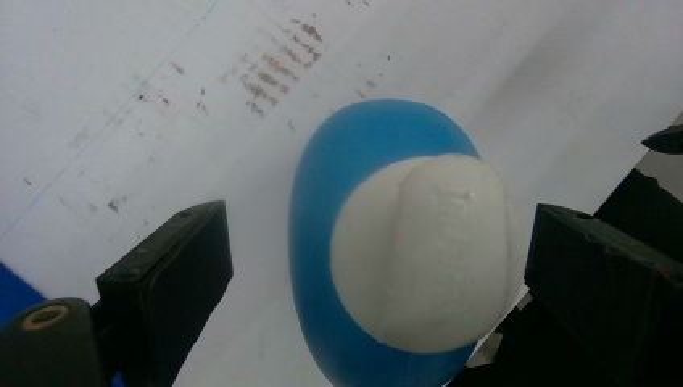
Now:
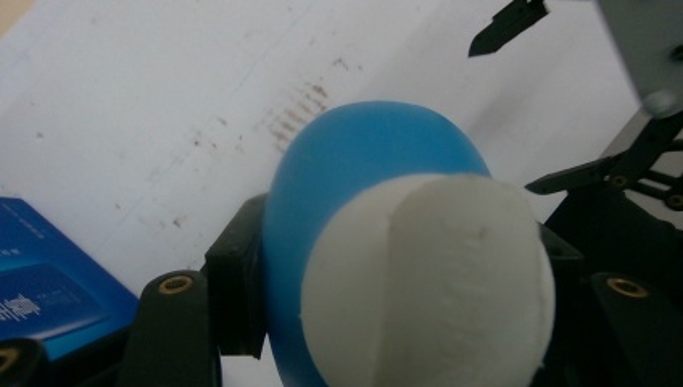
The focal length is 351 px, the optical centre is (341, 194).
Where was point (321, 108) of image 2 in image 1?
[313, 58]
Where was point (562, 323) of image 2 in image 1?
on the gripper
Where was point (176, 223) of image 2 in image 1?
[112, 205]
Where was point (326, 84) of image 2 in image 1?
[320, 23]
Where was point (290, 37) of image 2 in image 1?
out of view
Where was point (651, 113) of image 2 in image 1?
moved
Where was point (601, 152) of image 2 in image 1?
[666, 125]
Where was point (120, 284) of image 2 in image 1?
[30, 289]
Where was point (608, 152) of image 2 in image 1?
[678, 125]
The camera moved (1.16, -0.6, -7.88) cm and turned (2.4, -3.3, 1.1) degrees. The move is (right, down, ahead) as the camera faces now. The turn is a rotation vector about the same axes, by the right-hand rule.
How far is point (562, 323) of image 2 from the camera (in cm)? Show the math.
In image 1: it moves with the camera, so can't triangulate
Depth ≈ 7.3 cm
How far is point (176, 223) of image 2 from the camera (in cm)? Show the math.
In image 1: (112, 205)
Lens distortion: small
With the camera's turn undone = (112, 205) rotated by (-2.4, 3.3, -1.1) degrees = (140, 223)
Disparity in x = 140 - 176 = -36 px
Pixels from centre = 140 - 341 = -201 px
Depth = (focal length × move right - pixels from centre × move ahead) / disparity = (351 × 1.16 - (-201) × (-7.88)) / (-36) = (407.16 - 1583.88) / (-36) = -1176.72 / (-36) = 32.7 cm
